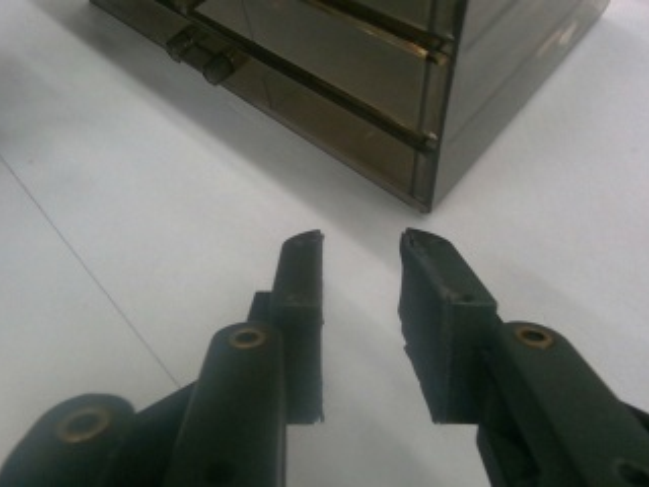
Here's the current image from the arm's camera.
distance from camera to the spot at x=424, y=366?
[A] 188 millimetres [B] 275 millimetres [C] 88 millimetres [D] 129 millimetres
[C] 88 millimetres
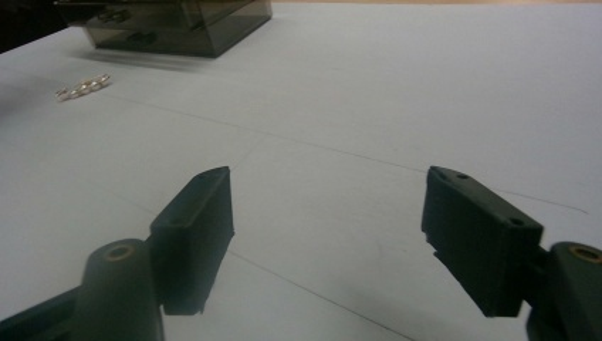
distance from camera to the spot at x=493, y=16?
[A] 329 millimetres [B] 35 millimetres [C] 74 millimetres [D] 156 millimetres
[A] 329 millimetres
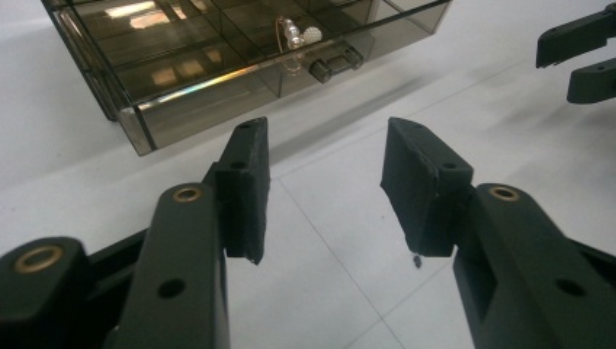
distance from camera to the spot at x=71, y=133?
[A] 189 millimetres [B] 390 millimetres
[A] 189 millimetres
